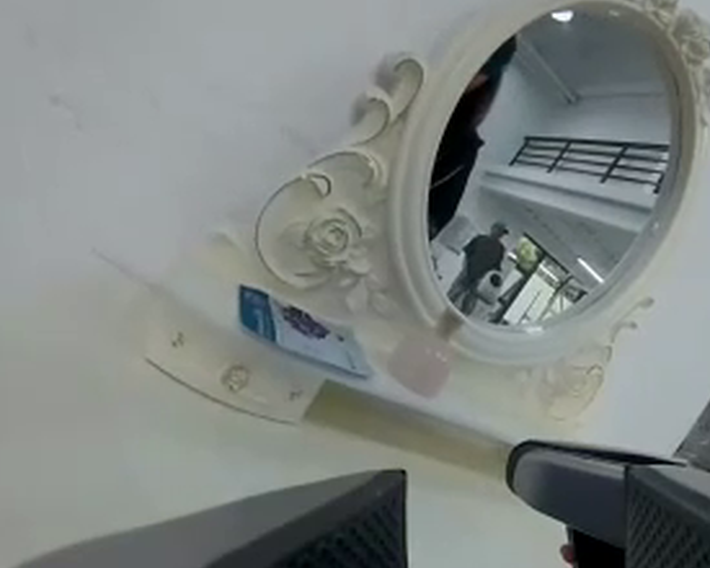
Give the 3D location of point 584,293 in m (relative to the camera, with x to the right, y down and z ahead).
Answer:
(0.407, 0.019, 0.618)

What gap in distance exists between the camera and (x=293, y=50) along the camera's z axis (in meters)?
0.435

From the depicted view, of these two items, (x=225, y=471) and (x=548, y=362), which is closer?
(x=225, y=471)

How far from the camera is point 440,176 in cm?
51.1

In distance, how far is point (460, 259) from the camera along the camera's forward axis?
0.554 m

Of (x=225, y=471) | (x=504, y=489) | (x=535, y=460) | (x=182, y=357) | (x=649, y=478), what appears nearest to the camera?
(x=649, y=478)

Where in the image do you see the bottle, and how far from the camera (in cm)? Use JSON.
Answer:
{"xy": [424, 365], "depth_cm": 47.3}

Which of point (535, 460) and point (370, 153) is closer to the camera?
point (535, 460)

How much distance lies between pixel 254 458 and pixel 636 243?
2.258 ft

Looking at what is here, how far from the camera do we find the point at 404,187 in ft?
1.548

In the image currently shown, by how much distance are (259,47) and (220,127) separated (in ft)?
0.326

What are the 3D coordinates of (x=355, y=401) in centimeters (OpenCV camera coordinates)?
(-0.5, 15.7, 53.5)

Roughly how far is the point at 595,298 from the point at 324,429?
502mm

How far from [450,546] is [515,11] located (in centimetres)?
65.1

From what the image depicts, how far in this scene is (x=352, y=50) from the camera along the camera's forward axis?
0.434 m

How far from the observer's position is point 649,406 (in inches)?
27.74

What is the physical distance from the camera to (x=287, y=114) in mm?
455

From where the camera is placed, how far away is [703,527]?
4.4 cm
